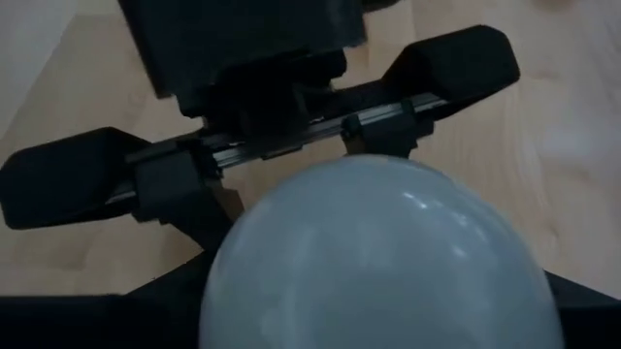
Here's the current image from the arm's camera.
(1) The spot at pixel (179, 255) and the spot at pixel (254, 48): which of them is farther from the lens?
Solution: Of the spot at pixel (179, 255) and the spot at pixel (254, 48), the more distant from the viewpoint is the spot at pixel (179, 255).
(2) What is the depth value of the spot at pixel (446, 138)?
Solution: The distance from the camera to the spot at pixel (446, 138) is 24 cm.
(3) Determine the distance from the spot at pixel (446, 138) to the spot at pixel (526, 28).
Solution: The direct distance between the spot at pixel (446, 138) and the spot at pixel (526, 28) works out to 17 cm.
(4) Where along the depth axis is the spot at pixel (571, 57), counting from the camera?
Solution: In this image, the depth of the spot at pixel (571, 57) is roughly 29 cm.
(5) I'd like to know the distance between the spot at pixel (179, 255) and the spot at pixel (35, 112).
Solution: The estimated distance from the spot at pixel (35, 112) to the spot at pixel (179, 255) is 16 cm.
